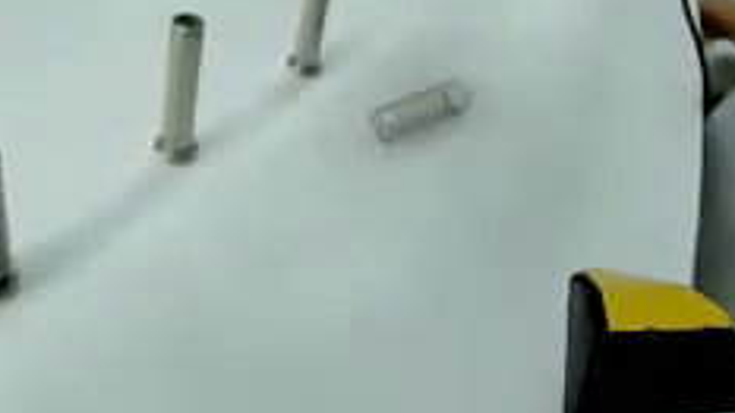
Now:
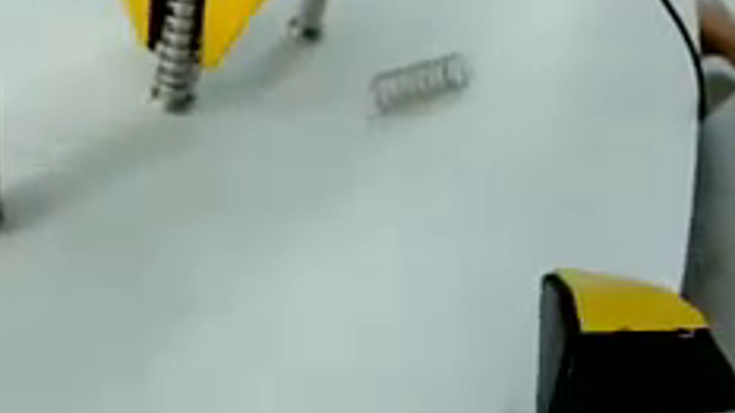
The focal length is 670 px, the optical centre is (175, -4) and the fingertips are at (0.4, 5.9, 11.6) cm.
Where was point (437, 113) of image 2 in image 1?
[440, 139]
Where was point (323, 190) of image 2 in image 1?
[330, 228]
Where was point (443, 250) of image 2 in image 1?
[452, 276]
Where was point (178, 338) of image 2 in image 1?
[194, 384]
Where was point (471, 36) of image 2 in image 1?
[471, 57]
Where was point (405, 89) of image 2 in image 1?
[406, 119]
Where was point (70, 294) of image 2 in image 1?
[87, 351]
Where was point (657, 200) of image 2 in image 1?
[662, 203]
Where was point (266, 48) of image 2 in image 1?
[268, 89]
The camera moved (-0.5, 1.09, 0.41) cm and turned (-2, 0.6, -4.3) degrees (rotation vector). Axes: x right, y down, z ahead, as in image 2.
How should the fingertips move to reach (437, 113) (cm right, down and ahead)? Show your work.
In image 1: (440, 139)
Lens distortion: too large to triangulate
Estimated depth ≈ 26.4 cm
Right of the camera ≈ 11.0 cm
Down from the camera ≈ 4.9 cm
Offset = (right, down, depth) - fingertips = (11.0, 4.9, 26.4) - (0.4, 5.9, 11.6) = (10.6, -1.0, 14.8) cm
Would closing now pinch that exact spot? no
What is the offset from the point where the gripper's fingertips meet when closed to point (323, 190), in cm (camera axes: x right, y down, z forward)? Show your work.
In image 1: (330, 228)
Lens distortion: too large to triangulate
Estimated depth ≈ 21.7 cm
Right of the camera ≈ 5.0 cm
Down from the camera ≈ 6.6 cm
Offset = (right, down, depth) - fingertips = (5.0, 6.6, 21.7) - (0.4, 5.9, 11.6) = (4.6, 0.7, 10.1) cm
Would closing now pinch that exact spot? no
